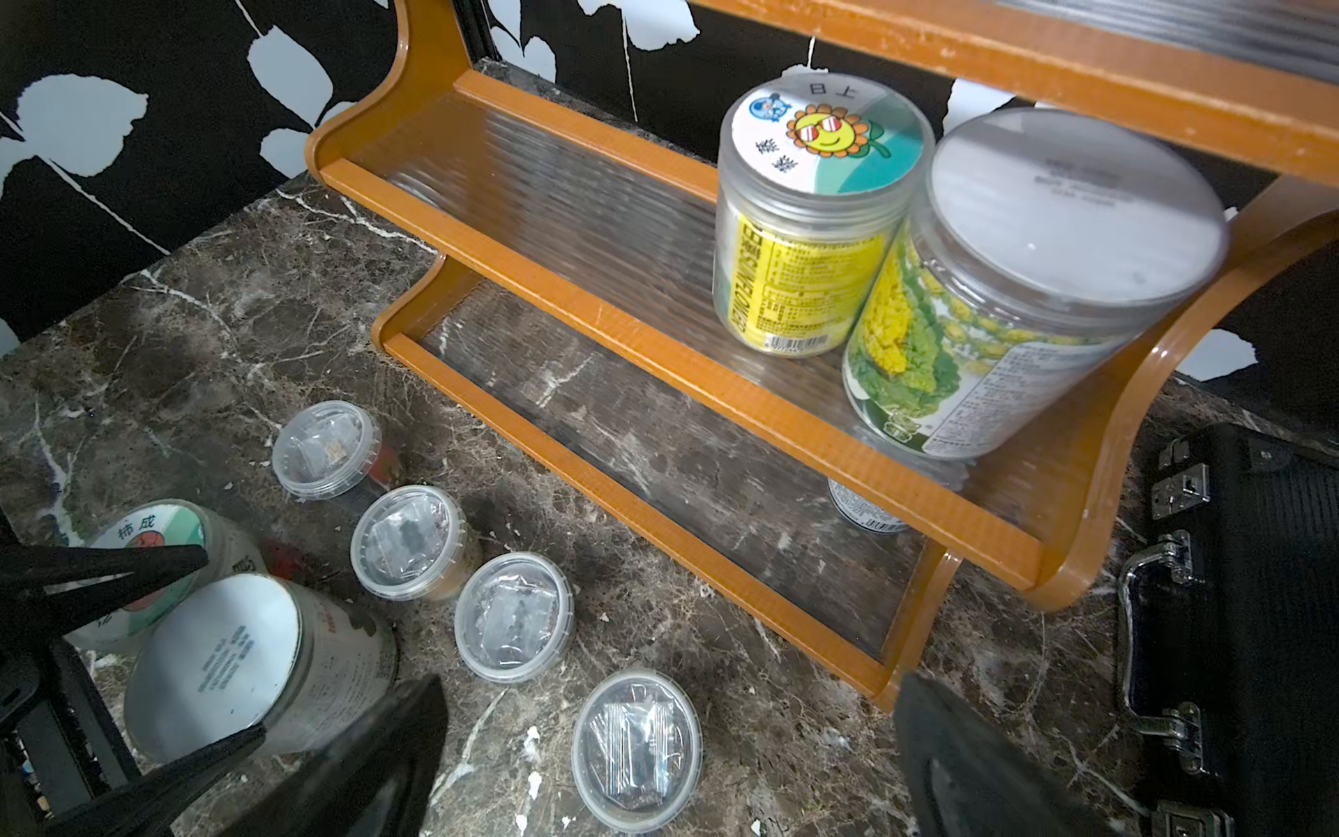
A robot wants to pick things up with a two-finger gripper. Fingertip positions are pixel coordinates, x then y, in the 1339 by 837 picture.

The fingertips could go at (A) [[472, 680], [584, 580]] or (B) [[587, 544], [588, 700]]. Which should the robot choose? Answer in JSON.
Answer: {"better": "A", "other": "slips"}

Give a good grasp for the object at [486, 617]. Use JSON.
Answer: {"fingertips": [[492, 699], [562, 555]]}

